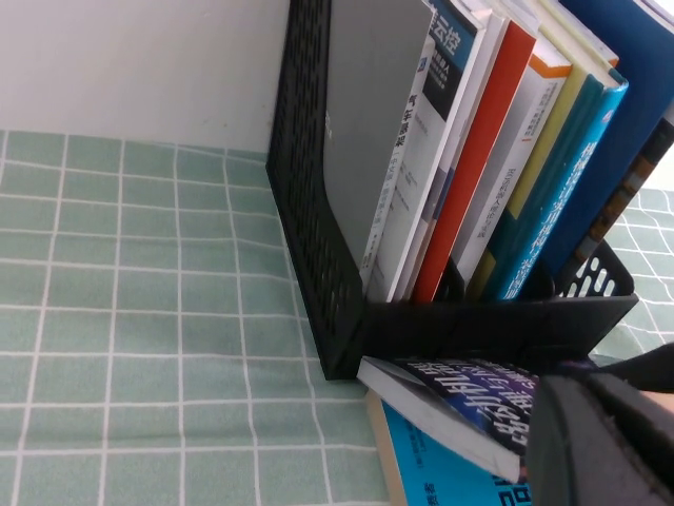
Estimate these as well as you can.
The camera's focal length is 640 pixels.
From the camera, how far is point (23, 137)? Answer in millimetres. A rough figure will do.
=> 594 millimeters.
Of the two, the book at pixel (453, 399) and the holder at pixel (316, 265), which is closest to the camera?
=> The book.
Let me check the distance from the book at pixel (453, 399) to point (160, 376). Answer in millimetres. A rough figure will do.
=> 210 millimeters.
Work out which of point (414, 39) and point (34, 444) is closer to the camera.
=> Point (414, 39).
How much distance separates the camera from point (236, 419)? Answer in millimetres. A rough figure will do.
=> 460 millimeters.
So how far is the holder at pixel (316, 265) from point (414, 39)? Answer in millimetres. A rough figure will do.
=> 237 millimeters.
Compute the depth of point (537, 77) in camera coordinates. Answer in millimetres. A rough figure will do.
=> 367 millimeters.
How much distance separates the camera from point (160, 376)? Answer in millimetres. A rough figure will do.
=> 467 millimeters.
